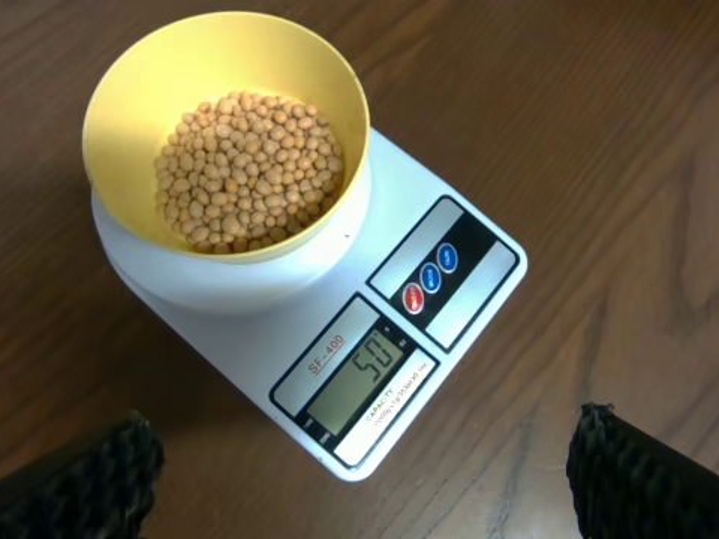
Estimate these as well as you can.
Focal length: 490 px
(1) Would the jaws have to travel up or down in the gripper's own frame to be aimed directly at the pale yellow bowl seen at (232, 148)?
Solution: up
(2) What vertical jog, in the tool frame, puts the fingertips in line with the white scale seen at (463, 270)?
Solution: 4.1 cm down
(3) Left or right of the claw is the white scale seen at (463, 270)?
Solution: right
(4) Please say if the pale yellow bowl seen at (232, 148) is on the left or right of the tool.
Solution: left
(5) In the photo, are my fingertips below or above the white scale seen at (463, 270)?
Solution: below
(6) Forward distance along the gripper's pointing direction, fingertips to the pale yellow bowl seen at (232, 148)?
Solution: 16.8 cm
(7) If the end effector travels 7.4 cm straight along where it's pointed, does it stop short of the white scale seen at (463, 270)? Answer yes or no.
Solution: yes
